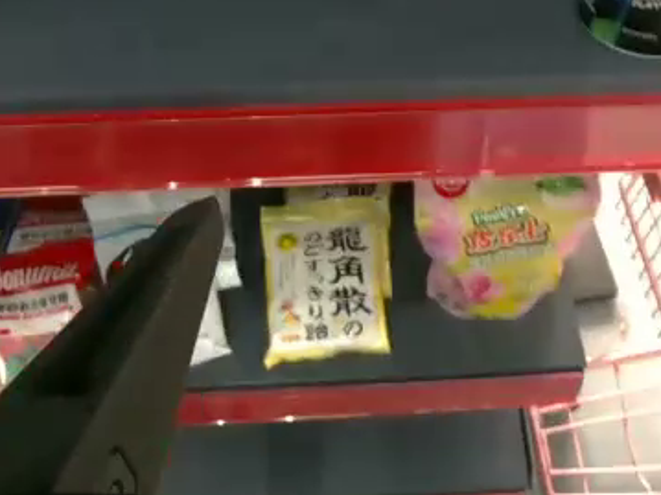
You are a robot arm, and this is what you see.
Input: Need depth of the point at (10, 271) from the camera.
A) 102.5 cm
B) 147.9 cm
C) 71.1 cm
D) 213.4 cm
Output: C
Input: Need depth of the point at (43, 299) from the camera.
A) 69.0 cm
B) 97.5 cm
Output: A
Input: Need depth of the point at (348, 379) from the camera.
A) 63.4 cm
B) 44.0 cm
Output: A
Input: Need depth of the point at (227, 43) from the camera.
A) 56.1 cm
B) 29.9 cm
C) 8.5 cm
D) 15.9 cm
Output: B
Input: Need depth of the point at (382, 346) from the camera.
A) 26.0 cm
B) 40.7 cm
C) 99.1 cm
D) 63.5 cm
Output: D
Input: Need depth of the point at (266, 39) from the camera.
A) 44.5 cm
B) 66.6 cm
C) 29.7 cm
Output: C
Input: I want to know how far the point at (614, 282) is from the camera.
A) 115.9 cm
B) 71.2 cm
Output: A
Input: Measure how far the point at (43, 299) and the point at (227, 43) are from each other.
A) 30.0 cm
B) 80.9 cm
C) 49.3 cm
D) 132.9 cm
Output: C
